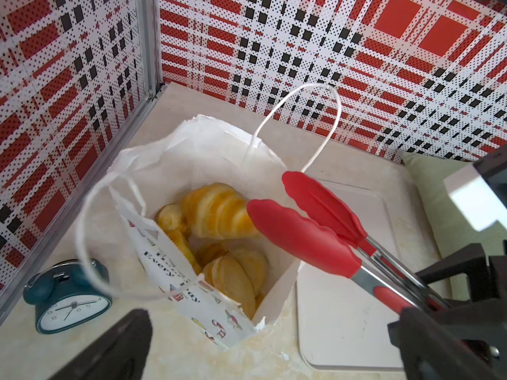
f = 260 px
Q: What's the camera depth reading for the small teal alarm clock seen at <67, 303> in centimetres?
A: 33.9 centimeters
Q: Left or right: which way must the jaws travel to line up with the small teal alarm clock seen at <67, 303>?
A: Left
